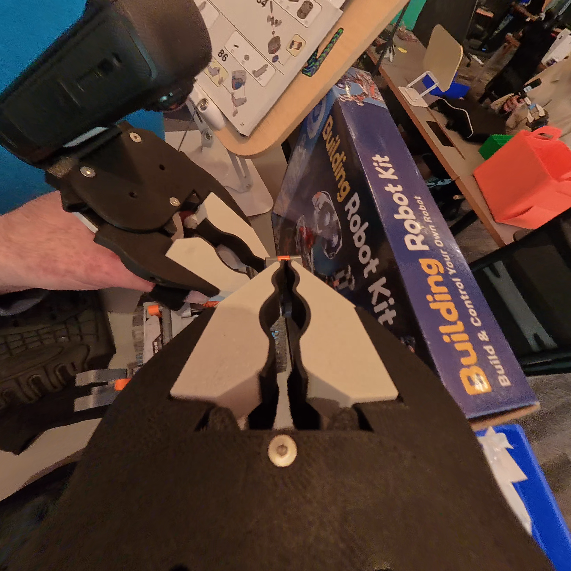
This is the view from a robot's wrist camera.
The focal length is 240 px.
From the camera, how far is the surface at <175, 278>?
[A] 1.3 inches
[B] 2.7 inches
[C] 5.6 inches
[C]
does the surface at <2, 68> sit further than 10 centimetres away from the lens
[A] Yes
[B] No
[A]
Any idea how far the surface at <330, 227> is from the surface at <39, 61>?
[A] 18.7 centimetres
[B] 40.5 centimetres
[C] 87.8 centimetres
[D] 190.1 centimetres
[A]
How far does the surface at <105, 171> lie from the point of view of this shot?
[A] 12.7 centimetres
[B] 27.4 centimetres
[A]
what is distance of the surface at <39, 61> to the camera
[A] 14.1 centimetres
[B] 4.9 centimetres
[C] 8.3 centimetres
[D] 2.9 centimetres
[C]
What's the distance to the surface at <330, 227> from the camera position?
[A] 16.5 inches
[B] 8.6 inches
[B]
